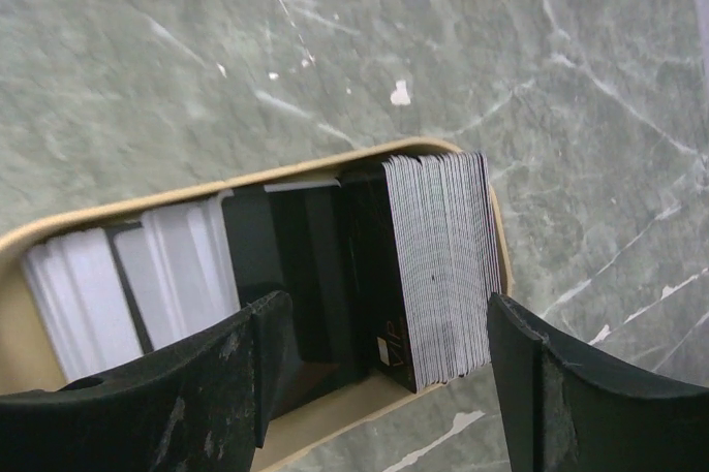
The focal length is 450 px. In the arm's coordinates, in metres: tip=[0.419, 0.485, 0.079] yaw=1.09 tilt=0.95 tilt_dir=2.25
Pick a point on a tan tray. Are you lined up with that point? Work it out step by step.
Tan tray: pixel (8, 364)
Spot straight below the gripper: (340, 288)
Error right in the image ≈ -0.112 m
Error up in the image ≈ -0.021 m
Image right, in the arm's axes = (cos(yaw), sin(yaw)) = (cos(1.09), sin(1.09)) = (0.462, 0.887)
Image up, in the arm's axes = (-sin(yaw), cos(yaw)) = (-0.887, 0.462)
Move = error right × image right + error up × image up = -0.112 × (0.462, 0.887) + (-0.021) × (-0.887, 0.462) = (-0.033, -0.109) m
Goal = tip + move = (0.419, 0.485) + (-0.033, -0.109) = (0.386, 0.376) m
Length of the move = √((-0.033)² + (-0.109)²) = 0.114 m
Lined up (within 0.02 m)? 0.114 ≥ 0.02, so no
